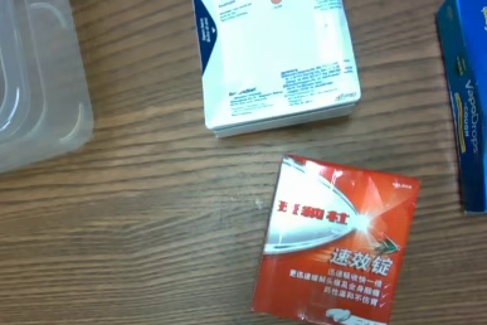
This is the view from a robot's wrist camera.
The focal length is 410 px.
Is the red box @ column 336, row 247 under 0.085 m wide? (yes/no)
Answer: yes
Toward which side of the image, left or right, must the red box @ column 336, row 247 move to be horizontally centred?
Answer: left
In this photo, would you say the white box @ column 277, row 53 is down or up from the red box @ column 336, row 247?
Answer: up
